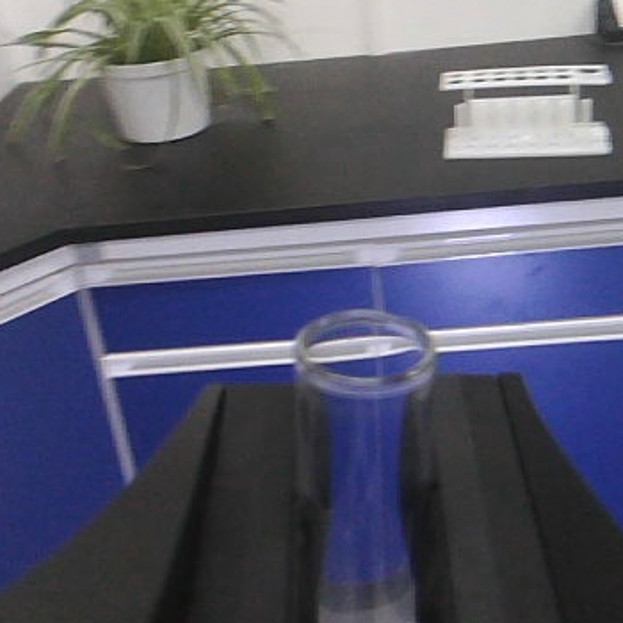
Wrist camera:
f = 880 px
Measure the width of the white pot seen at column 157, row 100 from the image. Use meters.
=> 0.14 m
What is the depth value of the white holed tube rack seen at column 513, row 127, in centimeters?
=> 120 cm
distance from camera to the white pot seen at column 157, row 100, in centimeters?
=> 131 cm
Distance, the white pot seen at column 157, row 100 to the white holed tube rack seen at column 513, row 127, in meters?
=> 0.53 m
